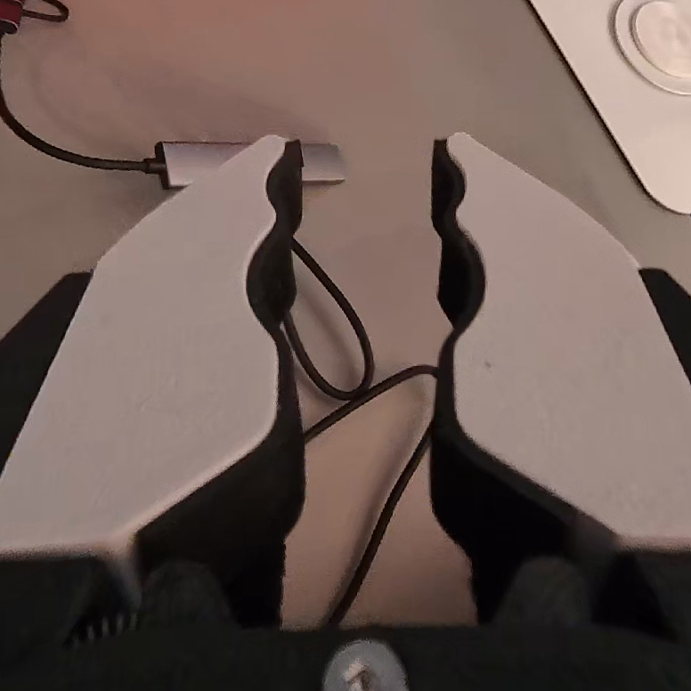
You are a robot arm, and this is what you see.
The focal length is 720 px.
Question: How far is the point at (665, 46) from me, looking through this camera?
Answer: About 0.441 meters.

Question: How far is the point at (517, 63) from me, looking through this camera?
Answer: About 0.425 meters.

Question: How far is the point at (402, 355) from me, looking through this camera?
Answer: About 0.369 meters.

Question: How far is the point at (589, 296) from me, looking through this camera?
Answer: About 0.090 meters.

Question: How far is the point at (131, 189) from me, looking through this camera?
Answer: About 0.355 meters.

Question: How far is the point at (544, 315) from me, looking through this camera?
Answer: About 0.088 meters.

